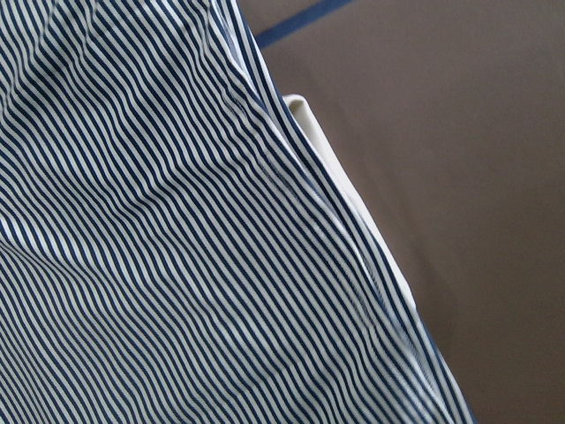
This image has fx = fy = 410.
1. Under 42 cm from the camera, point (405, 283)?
yes
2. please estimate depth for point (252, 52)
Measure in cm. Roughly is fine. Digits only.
25
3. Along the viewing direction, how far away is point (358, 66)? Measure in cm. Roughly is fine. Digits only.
26
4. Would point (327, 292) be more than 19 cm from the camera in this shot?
yes
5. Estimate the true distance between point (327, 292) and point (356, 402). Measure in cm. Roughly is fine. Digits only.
7
